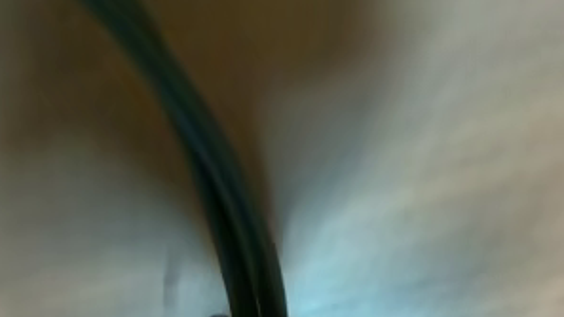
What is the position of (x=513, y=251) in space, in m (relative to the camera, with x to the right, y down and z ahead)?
(0.044, 0.017, 0.117)

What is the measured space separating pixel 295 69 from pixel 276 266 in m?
0.036

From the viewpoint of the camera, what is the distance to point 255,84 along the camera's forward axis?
101 millimetres

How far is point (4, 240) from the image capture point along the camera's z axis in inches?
4.24

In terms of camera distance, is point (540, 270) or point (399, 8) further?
point (540, 270)

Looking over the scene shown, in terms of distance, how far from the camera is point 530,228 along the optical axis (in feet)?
0.378

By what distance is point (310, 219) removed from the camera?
11.1 cm

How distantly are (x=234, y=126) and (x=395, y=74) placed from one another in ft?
0.093

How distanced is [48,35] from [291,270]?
0.059 metres

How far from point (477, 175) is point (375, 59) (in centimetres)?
2.9

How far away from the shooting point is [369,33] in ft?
0.325

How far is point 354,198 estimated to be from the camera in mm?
110

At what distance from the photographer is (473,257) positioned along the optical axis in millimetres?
117

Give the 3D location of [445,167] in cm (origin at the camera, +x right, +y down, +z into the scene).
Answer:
(2.9, 0.2, 10.9)

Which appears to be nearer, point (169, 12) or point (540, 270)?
point (169, 12)

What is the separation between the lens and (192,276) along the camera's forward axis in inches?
4.46

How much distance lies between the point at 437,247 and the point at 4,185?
0.254 ft

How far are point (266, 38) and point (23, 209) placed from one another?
5.1 cm

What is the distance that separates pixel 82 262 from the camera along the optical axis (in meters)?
0.111

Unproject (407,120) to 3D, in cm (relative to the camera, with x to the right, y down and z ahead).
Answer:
(2.1, -0.7, 10.5)
